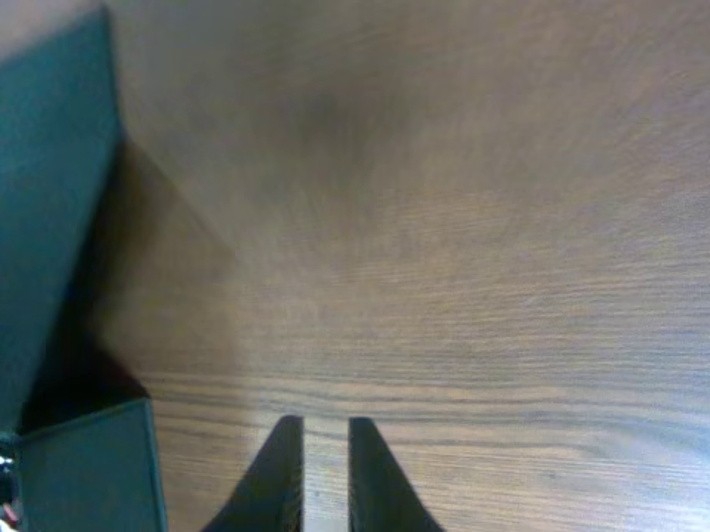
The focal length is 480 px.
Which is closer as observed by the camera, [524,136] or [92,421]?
[524,136]

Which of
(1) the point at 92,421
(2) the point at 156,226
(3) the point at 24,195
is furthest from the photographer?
(3) the point at 24,195

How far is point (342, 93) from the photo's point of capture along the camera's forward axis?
0.233 metres

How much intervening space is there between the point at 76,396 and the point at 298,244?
0.171 metres

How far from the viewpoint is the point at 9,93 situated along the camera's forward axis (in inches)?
13.09

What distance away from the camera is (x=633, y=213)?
18.9cm

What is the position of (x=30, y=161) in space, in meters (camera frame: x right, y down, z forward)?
(-0.231, -0.074, 0.325)

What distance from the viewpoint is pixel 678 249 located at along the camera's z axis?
0.184 m

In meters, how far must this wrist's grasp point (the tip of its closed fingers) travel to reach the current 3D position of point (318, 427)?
0.156

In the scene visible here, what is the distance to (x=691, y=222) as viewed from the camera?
182 millimetres

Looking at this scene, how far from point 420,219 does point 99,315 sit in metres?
0.218

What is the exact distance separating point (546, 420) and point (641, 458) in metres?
0.035

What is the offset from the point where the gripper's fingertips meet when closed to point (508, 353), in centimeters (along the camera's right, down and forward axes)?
(7.1, 0.3, 11.3)

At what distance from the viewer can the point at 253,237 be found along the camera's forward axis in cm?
25.4

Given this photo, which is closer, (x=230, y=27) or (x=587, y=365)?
(x=587, y=365)

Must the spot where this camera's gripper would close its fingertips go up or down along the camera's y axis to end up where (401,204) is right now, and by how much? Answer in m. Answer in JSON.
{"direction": "up", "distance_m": 0.063}

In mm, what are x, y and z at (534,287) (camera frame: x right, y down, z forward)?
(74, 9, 203)

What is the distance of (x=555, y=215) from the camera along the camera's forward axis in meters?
0.199

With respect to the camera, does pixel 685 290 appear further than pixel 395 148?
No

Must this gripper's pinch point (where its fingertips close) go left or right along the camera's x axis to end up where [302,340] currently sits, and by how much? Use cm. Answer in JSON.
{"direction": "left", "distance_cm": 2.1}

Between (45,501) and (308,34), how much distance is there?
256 millimetres

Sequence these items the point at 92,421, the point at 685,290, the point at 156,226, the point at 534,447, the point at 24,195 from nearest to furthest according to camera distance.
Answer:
1. the point at 685,290
2. the point at 534,447
3. the point at 92,421
4. the point at 156,226
5. the point at 24,195

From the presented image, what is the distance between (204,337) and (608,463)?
203 mm

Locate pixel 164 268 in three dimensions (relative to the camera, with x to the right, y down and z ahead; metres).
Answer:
(-0.113, 0.001, 0.279)

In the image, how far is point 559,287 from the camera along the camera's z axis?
0.199 m

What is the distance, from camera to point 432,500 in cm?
22.2

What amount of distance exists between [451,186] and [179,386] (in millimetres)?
191
